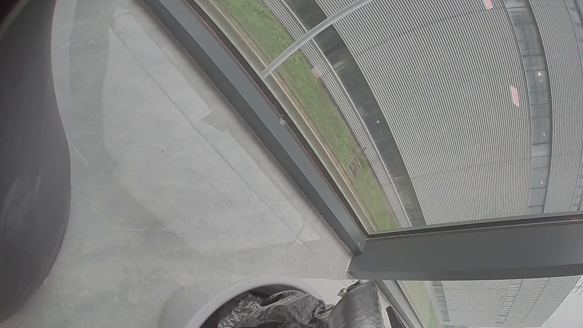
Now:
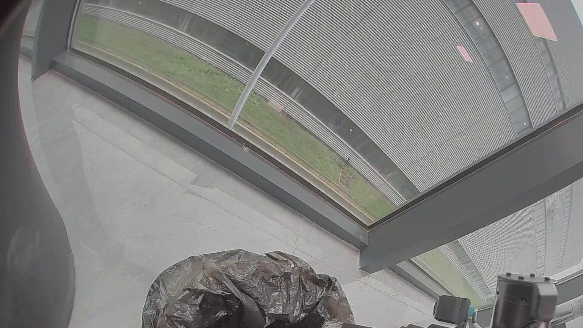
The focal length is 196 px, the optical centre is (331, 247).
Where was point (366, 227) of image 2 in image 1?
[366, 235]
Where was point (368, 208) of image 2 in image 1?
[374, 217]
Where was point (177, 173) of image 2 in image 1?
[205, 124]
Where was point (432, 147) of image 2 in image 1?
[458, 192]
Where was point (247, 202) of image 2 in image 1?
[266, 177]
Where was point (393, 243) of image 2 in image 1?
[386, 261]
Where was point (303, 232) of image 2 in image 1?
[308, 223]
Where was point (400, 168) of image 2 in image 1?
[420, 198]
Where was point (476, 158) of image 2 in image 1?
[490, 216]
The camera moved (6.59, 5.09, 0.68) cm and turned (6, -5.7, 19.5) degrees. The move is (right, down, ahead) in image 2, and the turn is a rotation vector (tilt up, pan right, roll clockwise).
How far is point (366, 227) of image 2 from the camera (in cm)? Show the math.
Same point in image 1: (366, 235)
Lens distortion: small
Without the rotation = (366, 235) rotated by (-6, 5.7, -19.5) degrees = (383, 241)
Shift in x = 383 - 366 = 17 px
Pixels from centre = 383 - 331 = 52 px
Depth = (focal length * move right - pixels from centre * move ahead) / shift = (196 * 6.59 - 52 * 0.68) / 17 = (1291.64 - 35.36) / 17 = 1256.28 / 17 = 73.9 cm
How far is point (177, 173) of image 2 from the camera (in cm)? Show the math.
Same point in image 1: (205, 124)
Lens distortion: too large to triangulate
Depth by eye ≈ 38.6 cm
